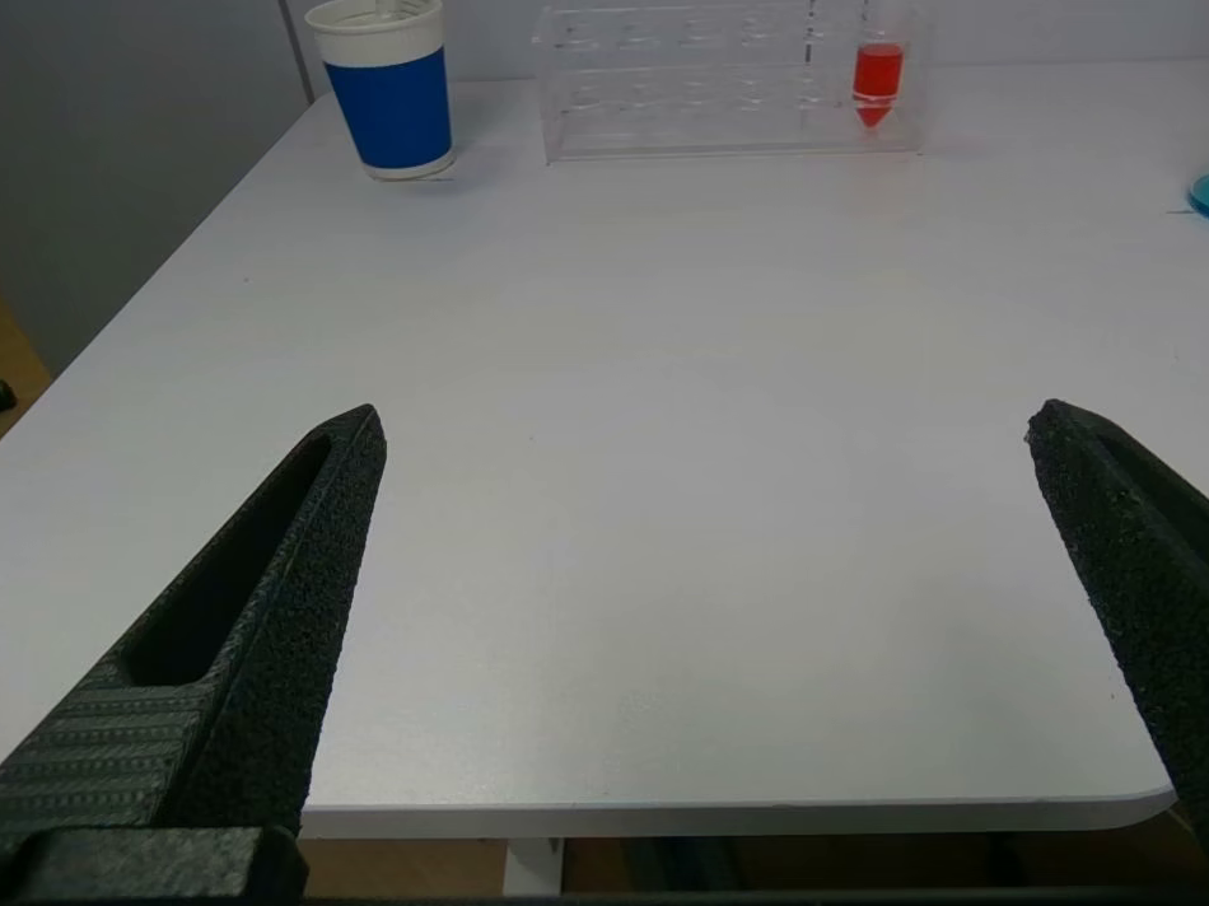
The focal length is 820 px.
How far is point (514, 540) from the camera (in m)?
0.282
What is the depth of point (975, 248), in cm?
41.2
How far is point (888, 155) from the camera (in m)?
0.503
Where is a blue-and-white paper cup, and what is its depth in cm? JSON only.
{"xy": [381, 48], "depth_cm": 46.2}
